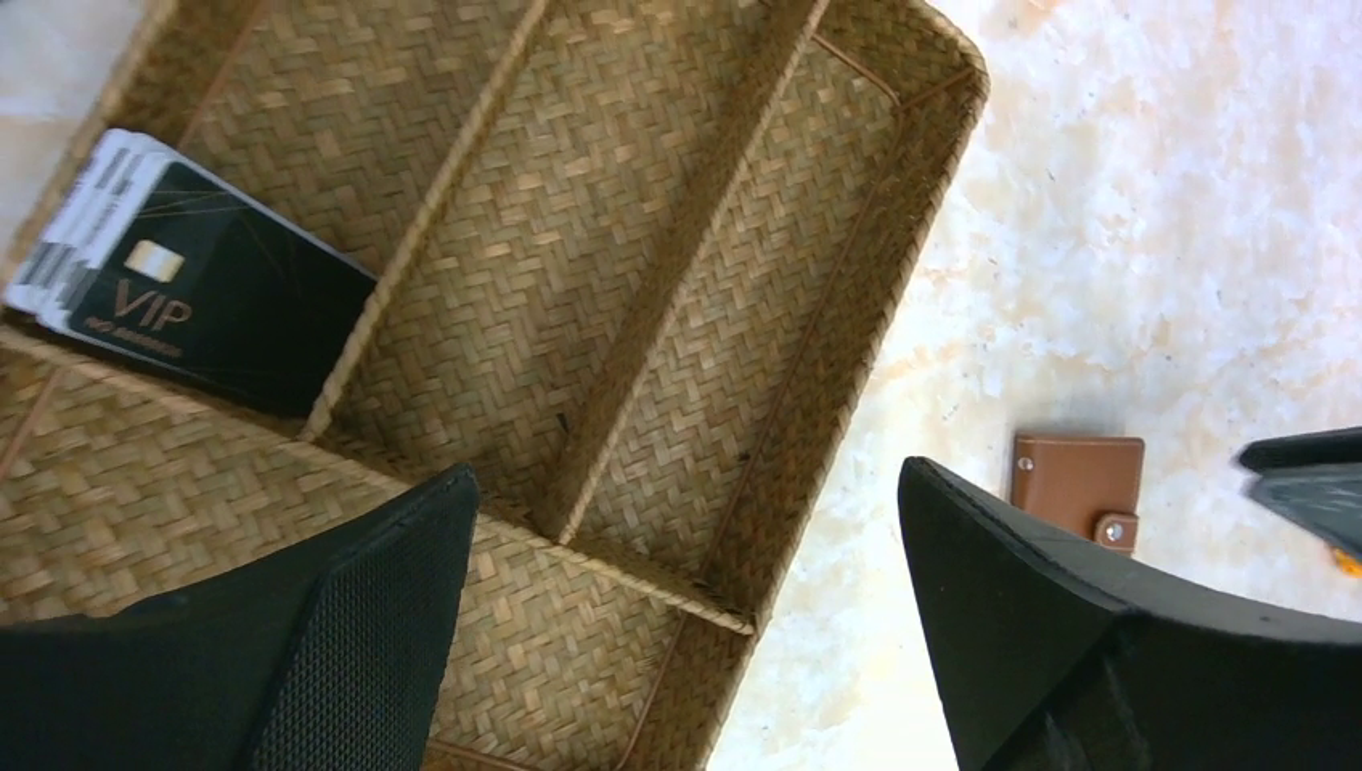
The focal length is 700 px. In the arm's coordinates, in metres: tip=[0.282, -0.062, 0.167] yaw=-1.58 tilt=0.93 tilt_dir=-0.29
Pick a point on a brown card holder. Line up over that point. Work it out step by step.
Brown card holder: pixel (1075, 473)
Where the gripper would land: (592, 444)
Gap right in the image ≈ 0.274 m
Gap up in the image ≈ -0.024 m
Image right, in the arm's axes = (cos(yaw), sin(yaw)) = (cos(-1.58), sin(-1.58)) = (-0.009, -1.000)
Image up, in the arm's axes = (-sin(yaw), cos(yaw)) = (1.000, -0.009)
Move = gap right · image right + gap up · image up = 0.274 · (-0.009, -1.000) + (-0.024) · (1.000, -0.009) = (-0.026, -0.274) m
Goal = tip + move = (0.282, -0.062) + (-0.026, -0.274) = (0.256, -0.336) m
Distance to move = √((-0.026)² + (-0.274)²) = 0.275 m
Lined up to begin with (within 0.02 m)? 0.275 ≥ 0.02, so no
